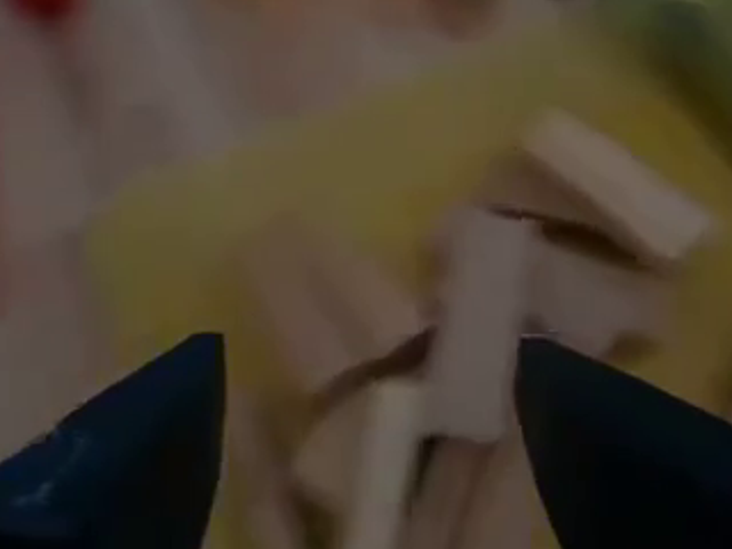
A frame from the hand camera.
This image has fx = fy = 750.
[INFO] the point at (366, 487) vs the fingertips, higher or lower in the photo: Lower.
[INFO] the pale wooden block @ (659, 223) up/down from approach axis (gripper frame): Down 3.3 centimeters.
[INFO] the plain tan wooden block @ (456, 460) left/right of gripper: Right.
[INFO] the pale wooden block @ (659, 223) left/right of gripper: Right.
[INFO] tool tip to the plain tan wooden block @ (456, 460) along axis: 10.1 centimeters.
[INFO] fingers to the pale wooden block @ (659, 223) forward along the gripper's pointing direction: 15.4 centimeters.
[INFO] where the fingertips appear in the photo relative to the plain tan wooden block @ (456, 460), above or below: Above.
